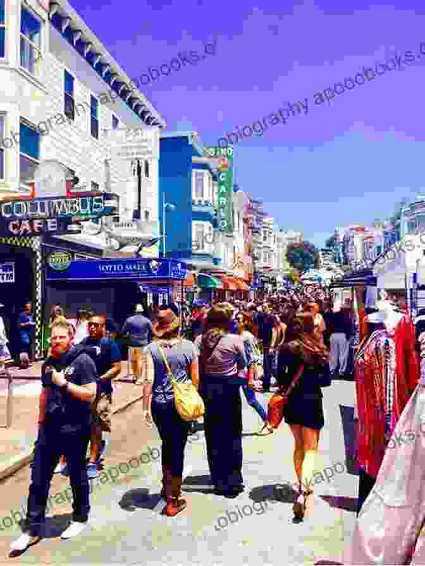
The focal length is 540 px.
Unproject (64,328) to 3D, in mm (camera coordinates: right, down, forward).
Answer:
(-1257, 390, 4590)

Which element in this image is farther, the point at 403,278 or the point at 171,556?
the point at 403,278

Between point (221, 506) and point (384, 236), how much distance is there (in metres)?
63.5

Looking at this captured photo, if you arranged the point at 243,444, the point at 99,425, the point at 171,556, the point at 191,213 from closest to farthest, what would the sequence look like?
the point at 171,556
the point at 99,425
the point at 243,444
the point at 191,213

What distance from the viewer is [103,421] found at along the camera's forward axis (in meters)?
6.12

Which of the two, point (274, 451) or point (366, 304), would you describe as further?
point (366, 304)

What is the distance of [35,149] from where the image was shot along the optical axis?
629 inches

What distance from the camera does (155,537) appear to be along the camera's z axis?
4363 mm

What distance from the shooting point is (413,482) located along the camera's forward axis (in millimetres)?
3143

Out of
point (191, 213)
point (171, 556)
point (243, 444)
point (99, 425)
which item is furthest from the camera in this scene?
point (191, 213)

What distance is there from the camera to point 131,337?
11977 mm

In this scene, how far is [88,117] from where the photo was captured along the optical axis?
19922 mm

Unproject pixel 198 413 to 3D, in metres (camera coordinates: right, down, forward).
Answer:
(-0.13, 1.16, 4.78)

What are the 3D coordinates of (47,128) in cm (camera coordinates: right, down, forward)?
(-505, -474, 1652)

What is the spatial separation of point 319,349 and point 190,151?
28559mm

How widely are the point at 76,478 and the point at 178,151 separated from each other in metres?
29.3

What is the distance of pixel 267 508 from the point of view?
498 centimetres

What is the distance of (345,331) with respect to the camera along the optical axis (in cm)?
1289

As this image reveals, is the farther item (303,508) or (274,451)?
(274,451)

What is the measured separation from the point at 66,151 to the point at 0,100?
354 cm

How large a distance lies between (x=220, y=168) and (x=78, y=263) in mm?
22357

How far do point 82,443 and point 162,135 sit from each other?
2918 centimetres

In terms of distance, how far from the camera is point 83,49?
1944 cm
